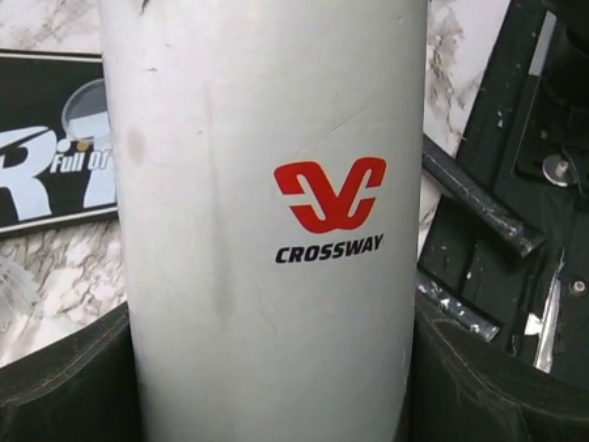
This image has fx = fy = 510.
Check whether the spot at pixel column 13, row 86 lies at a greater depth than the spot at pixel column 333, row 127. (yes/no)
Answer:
yes
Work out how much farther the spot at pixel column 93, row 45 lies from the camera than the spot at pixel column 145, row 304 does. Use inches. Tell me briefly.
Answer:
18.0 inches.
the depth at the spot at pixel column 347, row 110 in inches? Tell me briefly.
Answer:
Roughly 3.1 inches.
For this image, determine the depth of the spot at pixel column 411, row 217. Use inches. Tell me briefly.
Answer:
About 3.8 inches.
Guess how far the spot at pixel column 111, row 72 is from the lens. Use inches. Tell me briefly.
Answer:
Roughly 3.4 inches.
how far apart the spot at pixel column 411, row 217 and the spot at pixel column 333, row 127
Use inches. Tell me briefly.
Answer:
The distance is about 1.1 inches.
